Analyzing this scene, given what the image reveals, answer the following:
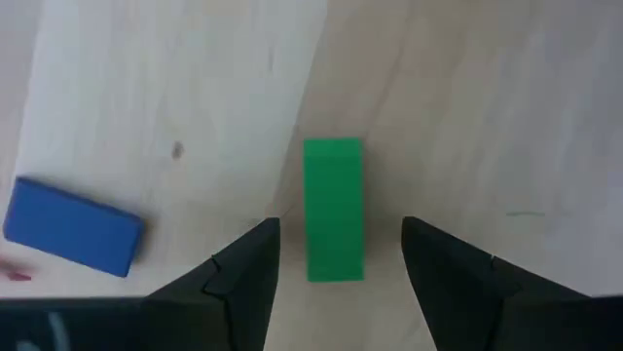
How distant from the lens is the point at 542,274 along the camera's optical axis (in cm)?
11.8

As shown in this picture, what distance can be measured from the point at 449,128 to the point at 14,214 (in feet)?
0.519

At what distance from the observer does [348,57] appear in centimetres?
11.1

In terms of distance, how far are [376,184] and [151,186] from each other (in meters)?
0.083

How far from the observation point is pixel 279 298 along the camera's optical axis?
0.395 feet

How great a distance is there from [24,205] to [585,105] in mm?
203

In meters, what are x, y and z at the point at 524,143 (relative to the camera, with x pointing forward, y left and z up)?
(0.113, -0.076, 0.013)

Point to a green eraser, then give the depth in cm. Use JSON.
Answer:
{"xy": [333, 209], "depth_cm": 10.8}

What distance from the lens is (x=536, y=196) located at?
4.53 inches

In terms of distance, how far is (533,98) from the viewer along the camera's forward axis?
0.111 metres

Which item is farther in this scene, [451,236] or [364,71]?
[364,71]

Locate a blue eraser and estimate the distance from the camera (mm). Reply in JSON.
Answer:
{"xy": [73, 239], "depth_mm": 112}

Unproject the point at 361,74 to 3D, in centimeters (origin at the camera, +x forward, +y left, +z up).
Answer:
(11.1, -1.7, 3.7)

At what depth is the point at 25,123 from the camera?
11.4 centimetres

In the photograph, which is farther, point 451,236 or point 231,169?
point 231,169

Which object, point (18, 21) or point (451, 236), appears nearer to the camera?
point (451, 236)

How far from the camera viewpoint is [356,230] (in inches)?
4.27

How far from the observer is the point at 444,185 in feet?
0.377

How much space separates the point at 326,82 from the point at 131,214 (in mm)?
86
